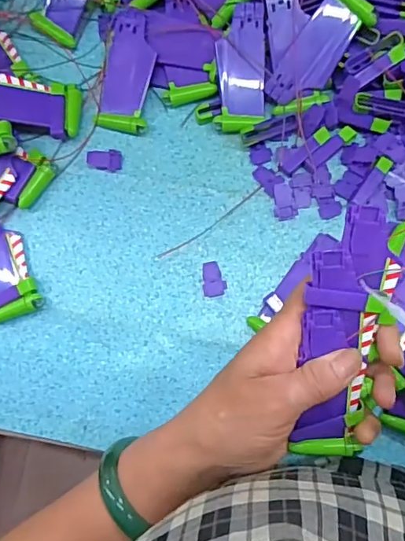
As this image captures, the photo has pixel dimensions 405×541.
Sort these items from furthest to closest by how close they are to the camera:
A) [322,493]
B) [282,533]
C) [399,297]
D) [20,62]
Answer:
[20,62] → [399,297] → [322,493] → [282,533]

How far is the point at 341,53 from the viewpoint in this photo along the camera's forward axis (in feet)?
1.207

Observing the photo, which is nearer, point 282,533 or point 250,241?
point 282,533

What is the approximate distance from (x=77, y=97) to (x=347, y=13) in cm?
21.4

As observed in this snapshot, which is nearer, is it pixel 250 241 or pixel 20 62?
pixel 250 241

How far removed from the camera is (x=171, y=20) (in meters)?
0.398

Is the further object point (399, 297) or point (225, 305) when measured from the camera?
point (225, 305)

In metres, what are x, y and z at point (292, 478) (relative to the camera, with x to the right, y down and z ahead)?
(0.047, 0.108, 0.249)

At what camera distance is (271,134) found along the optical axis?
0.387 m

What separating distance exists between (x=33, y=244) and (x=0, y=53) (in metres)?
0.159

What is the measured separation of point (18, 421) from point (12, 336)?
64mm

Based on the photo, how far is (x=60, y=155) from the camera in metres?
0.409

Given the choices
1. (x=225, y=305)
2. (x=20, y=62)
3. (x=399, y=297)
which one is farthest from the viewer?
(x=20, y=62)

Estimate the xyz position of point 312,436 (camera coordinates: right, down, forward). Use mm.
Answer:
(65, 97, 281)

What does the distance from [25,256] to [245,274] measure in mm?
172

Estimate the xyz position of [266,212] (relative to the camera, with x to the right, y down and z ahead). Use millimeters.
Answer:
(50, -44, 381)

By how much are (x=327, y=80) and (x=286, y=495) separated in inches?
11.62

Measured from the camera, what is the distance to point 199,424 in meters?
0.265

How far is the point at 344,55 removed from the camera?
36.9 cm

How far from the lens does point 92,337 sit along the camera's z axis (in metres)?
0.381

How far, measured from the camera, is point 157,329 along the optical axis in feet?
1.229

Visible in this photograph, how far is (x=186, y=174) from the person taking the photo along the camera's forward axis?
15.52 inches

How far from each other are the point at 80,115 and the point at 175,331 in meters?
0.189
